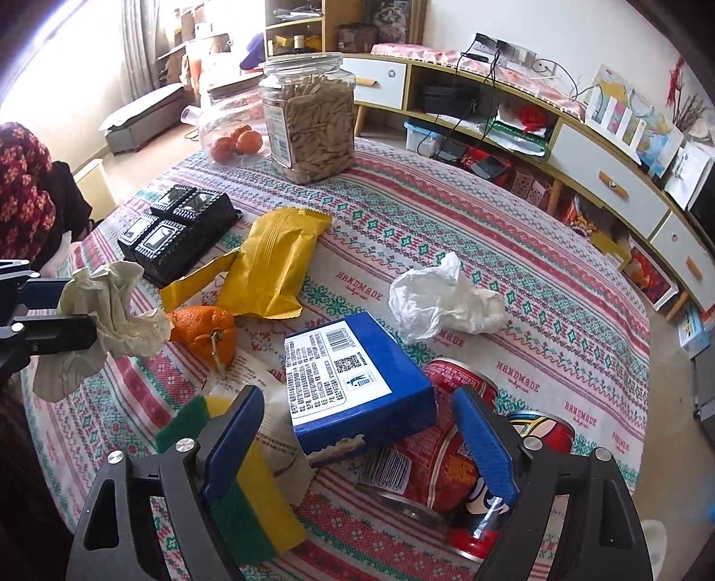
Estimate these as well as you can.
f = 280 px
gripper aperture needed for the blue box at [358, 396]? 5.4 centimeters
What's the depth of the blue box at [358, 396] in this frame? 10.2 centimeters
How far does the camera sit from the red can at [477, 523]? 9.4 centimeters
